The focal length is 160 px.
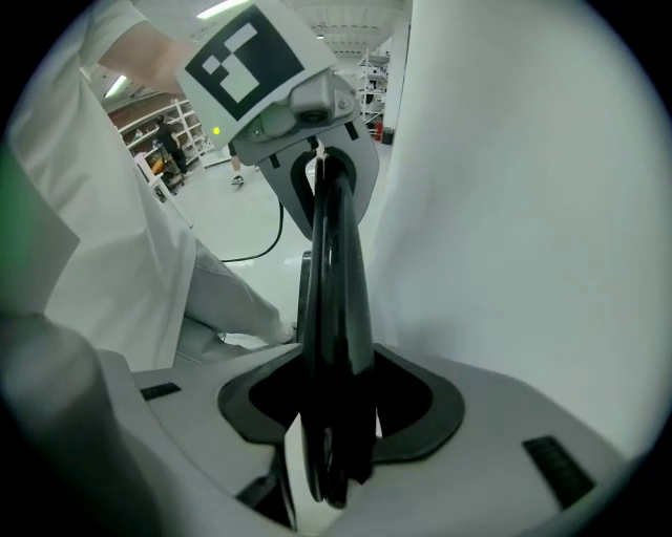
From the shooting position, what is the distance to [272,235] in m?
1.46

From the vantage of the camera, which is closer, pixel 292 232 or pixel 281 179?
pixel 281 179

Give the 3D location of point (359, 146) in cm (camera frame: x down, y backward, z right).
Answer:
(-9.8, -10.9, 1.7)

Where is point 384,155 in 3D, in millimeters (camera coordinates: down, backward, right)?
(-2021, -2447, 828)

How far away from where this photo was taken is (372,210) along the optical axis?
161.2cm

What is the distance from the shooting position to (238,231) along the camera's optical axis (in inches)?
59.32

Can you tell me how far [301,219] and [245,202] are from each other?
212.2cm

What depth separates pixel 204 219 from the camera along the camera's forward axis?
65.04 inches

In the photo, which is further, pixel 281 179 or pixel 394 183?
pixel 394 183

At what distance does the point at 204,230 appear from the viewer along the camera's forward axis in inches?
61.12

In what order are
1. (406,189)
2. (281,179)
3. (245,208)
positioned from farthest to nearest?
(245,208) > (406,189) > (281,179)

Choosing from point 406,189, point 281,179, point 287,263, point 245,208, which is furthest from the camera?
point 245,208

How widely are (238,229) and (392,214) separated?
1.73m

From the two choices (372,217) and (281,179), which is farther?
(372,217)

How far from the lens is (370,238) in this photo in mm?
1413

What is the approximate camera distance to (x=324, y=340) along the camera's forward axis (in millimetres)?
87

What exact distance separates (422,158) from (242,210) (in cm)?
205.4

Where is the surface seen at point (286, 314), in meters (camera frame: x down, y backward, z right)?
(0.329, -1.085, -0.375)

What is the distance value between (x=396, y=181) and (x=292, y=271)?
43.83 inches

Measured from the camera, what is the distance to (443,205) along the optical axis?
14.6cm

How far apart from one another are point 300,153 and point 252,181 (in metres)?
2.58

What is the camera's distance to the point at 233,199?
1820 mm

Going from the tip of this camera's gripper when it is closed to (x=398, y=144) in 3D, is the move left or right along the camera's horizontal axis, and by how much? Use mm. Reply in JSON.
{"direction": "right", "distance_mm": 117}

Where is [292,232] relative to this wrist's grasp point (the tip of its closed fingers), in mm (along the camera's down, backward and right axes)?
(-396, -1358, -433)

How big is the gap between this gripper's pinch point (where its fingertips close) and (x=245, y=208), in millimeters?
2101

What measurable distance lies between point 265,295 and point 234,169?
2.75m
